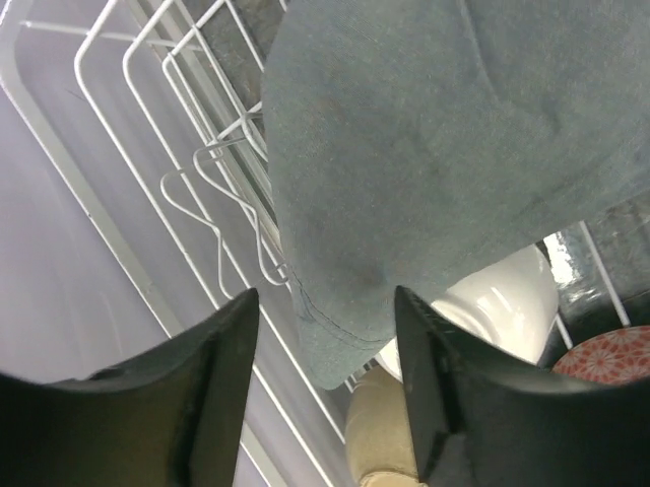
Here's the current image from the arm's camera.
**Question:** You're trying to reach the red-patterned bowl at x=614, y=357. Move left or right? Answer in a sentence.
**Answer:** Relative to the end effector, the red-patterned bowl at x=614, y=357 falls on the right.

